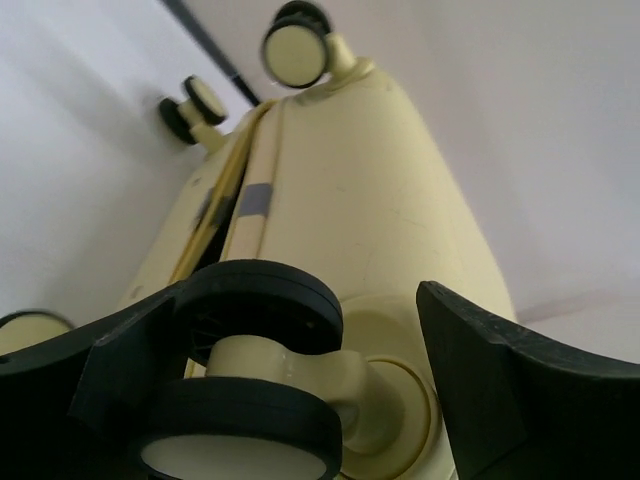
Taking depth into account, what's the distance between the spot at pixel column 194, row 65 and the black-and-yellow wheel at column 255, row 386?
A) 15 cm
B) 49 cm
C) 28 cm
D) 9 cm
B) 49 cm
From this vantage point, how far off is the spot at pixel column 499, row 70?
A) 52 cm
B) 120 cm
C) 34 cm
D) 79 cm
A) 52 cm
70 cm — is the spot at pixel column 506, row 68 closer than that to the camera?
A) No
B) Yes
B) Yes
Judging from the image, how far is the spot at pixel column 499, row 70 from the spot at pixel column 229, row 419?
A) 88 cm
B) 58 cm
B) 58 cm
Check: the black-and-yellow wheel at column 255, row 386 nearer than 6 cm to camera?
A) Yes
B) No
B) No
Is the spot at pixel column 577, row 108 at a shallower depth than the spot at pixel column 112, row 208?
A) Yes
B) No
B) No
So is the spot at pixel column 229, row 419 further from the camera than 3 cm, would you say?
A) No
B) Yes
B) Yes
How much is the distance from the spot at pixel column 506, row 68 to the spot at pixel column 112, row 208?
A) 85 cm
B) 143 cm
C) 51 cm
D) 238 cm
C) 51 cm
